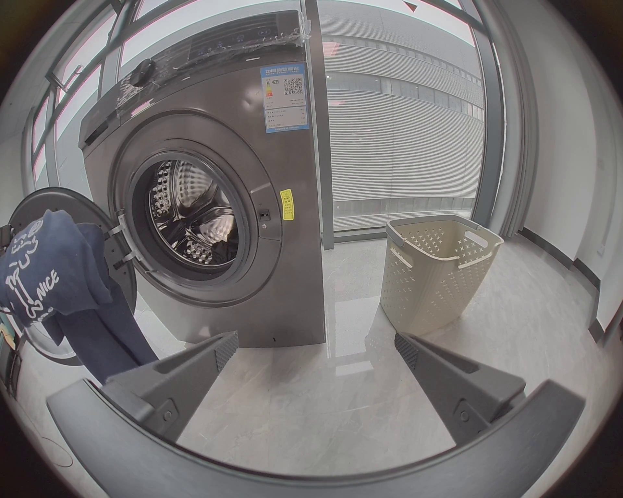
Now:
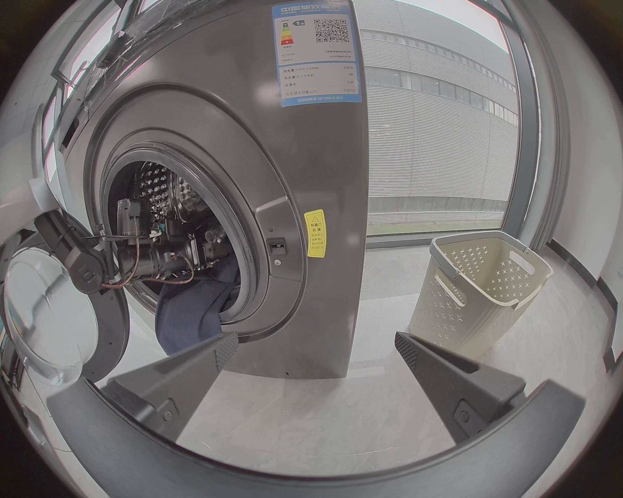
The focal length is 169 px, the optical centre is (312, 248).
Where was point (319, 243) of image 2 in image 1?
[289, 210]
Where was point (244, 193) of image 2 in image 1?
[244, 181]
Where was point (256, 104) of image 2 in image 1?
[252, 129]
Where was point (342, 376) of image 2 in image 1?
[322, 342]
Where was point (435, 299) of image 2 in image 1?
[394, 268]
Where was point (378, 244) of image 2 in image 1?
[354, 237]
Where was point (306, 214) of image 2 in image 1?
[280, 192]
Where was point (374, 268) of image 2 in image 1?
[350, 257]
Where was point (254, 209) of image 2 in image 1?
[249, 191]
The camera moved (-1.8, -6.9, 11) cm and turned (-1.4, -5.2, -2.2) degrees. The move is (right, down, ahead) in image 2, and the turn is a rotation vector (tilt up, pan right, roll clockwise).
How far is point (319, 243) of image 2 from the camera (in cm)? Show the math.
In image 1: (289, 210)
Lens distortion: small
Corrected for the turn = (289, 210) rotated by (1.4, 5.2, 2.2) degrees = (306, 205)
Parallax in y = 205 - 243 = -38 px
Pixels from centre = 205 - 248 = -43 px
Depth = (focal length × move down - pixels from centre × move ahead) / parallax = (169 × (-6.9) - (-43) × 11) / (-38) = (-1166.1 - (-473)) / (-38) = -693.1 / (-38) = 18.2 cm
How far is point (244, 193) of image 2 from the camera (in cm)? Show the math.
In image 1: (244, 181)
Lens distortion: too large to triangulate
Estimated depth ≈ 16.3 cm
